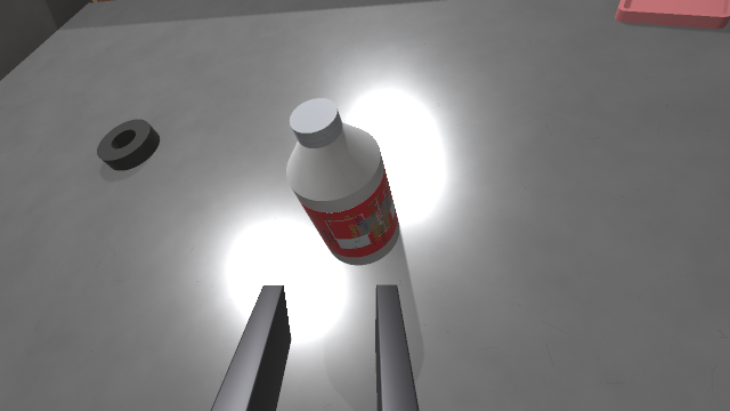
The camera is separated from the bottle at (x=342, y=184) by 24 cm.
The distance between the camera and the spot at (x=486, y=276) comes out to 29 cm.
From the tray at (x=675, y=13) to the bottle at (x=342, y=184) it is 41 cm.
Between the tray at (x=675, y=13) and the spot at (x=534, y=376), the nearer to the camera turns out to be the spot at (x=534, y=376).
